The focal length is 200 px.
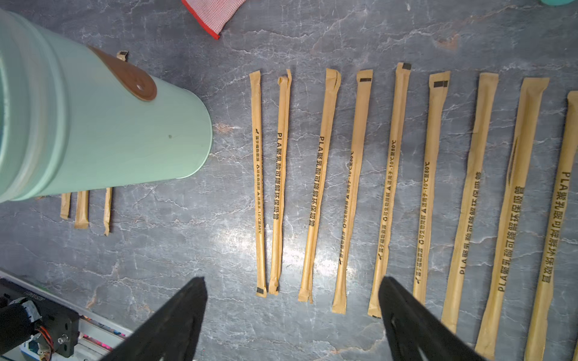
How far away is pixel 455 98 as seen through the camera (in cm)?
18.3

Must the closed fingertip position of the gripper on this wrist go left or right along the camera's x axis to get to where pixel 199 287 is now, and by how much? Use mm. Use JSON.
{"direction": "left", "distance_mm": 42}

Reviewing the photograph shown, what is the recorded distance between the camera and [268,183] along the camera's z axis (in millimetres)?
231

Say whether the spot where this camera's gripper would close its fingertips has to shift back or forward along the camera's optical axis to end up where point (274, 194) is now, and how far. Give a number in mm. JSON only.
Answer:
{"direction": "forward", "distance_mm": 135}

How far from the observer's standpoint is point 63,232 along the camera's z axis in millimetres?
317

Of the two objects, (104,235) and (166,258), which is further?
(104,235)

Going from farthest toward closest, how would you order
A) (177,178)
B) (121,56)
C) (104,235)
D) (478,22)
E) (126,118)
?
(104,235), (121,56), (177,178), (478,22), (126,118)

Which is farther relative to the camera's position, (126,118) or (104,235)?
(104,235)

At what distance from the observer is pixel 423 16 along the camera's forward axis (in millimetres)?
184

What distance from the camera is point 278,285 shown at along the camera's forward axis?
23.7cm

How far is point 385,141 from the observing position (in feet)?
0.655

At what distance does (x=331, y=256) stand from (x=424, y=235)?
92 mm

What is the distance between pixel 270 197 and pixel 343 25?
0.181m

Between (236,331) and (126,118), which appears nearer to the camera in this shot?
(126,118)

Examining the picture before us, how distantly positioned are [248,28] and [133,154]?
6.65 inches

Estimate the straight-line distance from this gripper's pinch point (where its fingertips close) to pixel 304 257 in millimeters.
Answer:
133

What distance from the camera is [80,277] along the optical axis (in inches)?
12.42

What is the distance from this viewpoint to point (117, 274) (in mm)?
296

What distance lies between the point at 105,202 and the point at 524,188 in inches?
18.90

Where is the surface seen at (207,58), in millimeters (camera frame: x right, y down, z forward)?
(-97, -128, 237)

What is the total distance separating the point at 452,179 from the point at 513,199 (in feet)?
0.153

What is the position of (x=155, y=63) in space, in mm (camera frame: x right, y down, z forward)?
(-170, -131, 255)

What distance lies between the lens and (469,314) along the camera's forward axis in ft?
0.632

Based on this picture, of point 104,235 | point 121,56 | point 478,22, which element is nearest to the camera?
point 478,22

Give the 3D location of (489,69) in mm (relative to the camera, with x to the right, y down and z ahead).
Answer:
(173, -86, 176)

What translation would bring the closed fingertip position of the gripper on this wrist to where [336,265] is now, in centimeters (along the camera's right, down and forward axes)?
(4.9, 4.0, 12.4)

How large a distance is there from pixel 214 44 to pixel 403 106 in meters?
0.215
